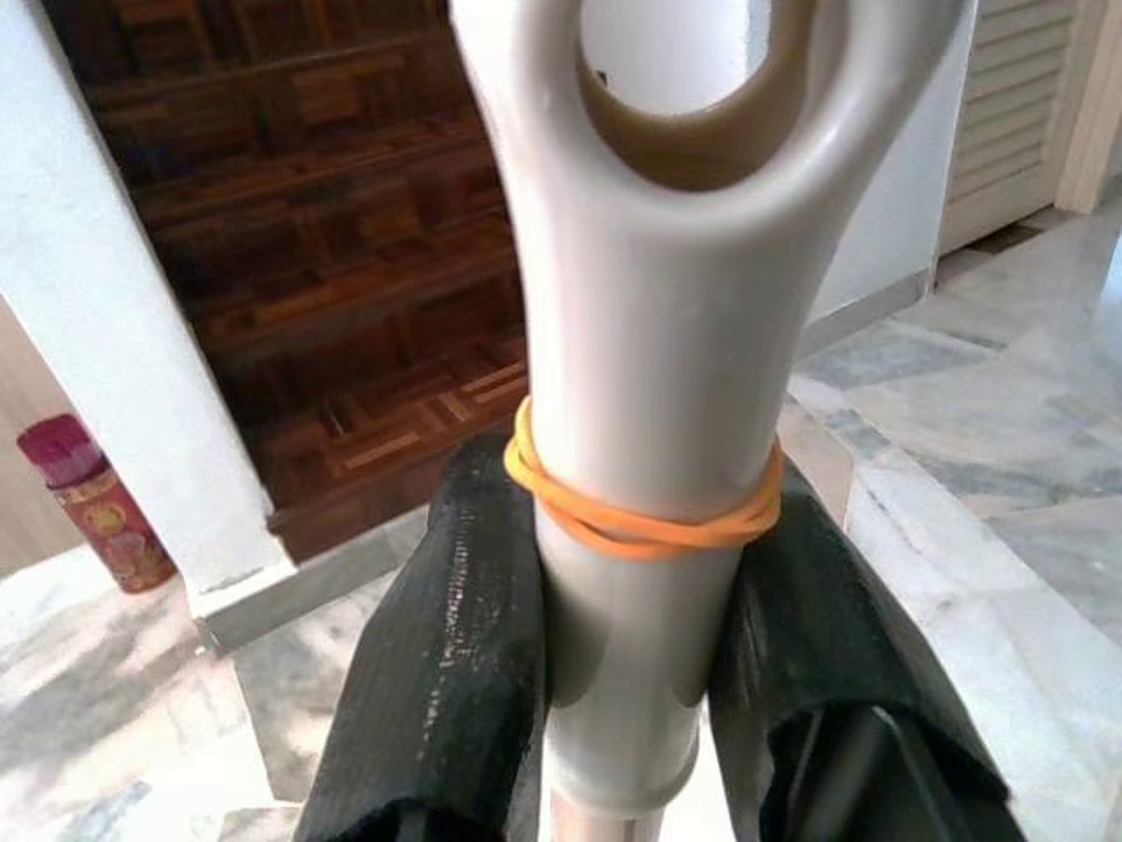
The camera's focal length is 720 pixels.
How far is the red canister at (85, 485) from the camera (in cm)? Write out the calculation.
Real size: about 30.6 cm
Edge pixels: (42, 423), (155, 584)
Size in pixels = sqrt((155 - 42)^2 + (584 - 423)^2) = 197 px
Depth = focal length * real size / size in pixels = 720 * 30.6 / 197 = 111.8 cm
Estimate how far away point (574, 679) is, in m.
0.077
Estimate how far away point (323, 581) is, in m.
1.070
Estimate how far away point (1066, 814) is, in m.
0.741
